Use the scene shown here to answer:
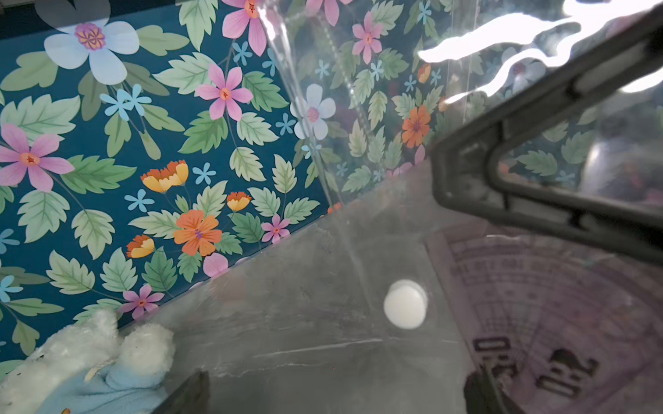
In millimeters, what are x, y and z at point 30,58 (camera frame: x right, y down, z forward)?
(-317, -147, 330)

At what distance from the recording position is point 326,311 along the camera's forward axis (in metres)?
0.42

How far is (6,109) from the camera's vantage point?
33.5 cm

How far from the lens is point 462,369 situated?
0.33 metres

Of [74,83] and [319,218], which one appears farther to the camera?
[319,218]

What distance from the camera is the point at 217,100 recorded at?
440 millimetres

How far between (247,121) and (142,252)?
0.25 m

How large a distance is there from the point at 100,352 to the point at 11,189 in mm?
211

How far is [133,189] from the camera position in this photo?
0.43 m

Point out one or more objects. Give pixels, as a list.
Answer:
- white snap (405, 305)

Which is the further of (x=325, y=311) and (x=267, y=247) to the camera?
(x=267, y=247)

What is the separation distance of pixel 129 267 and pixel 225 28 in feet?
1.17

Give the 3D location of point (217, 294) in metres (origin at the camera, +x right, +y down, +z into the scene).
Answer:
(-0.186, 0.135, 0.485)

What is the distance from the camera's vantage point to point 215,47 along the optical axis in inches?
16.32

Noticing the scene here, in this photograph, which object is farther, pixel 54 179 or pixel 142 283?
pixel 142 283

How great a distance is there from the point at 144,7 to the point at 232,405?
1.475 ft

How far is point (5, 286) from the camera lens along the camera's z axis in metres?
0.39

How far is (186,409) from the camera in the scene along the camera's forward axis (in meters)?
0.08
